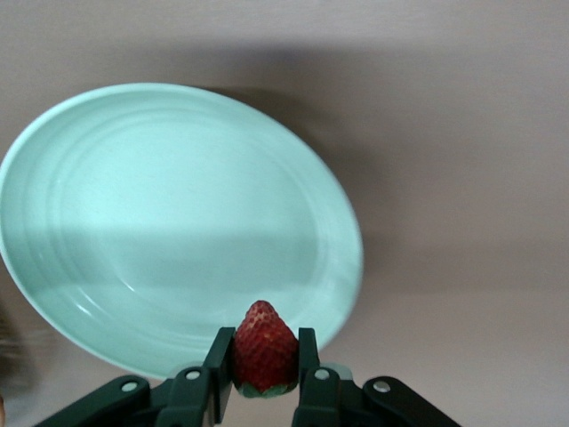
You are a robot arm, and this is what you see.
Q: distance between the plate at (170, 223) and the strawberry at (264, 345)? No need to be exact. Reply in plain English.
The distance from the plate at (170, 223) to the strawberry at (264, 345) is 103 mm.
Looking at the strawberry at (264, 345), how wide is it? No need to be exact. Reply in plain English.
A grasp on the strawberry at (264, 345) requires a jaw opening of about 28 mm.
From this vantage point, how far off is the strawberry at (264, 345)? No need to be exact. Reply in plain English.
Seen from the camera, the strawberry at (264, 345) lies at a depth of 139 mm.
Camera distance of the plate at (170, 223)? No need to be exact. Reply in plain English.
In camera coordinates, the plate at (170, 223) has a depth of 206 mm.
